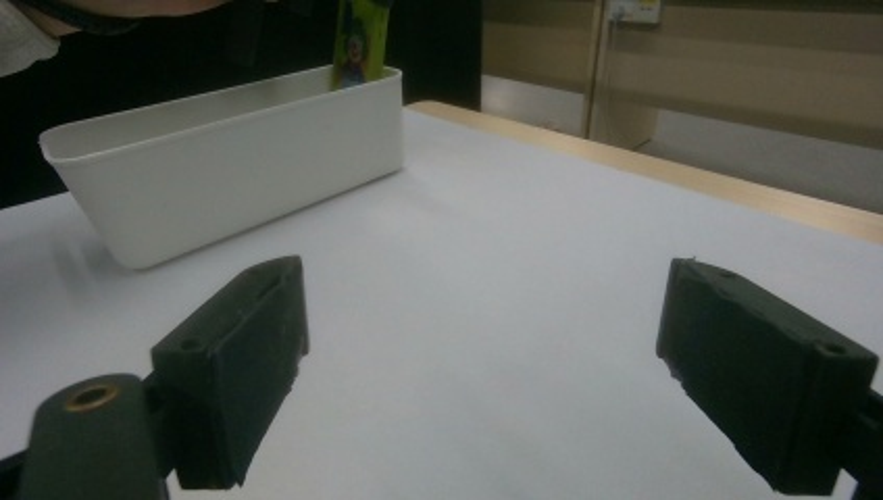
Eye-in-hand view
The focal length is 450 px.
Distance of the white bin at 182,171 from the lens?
32.3 cm
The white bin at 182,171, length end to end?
25.6 cm
